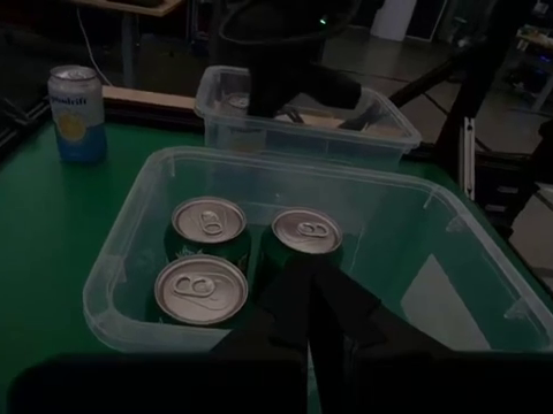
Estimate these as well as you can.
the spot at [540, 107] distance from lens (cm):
407
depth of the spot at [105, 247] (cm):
19
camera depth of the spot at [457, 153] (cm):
69
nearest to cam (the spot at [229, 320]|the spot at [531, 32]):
spot at [229, 320]
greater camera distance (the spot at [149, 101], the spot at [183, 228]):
spot at [149, 101]
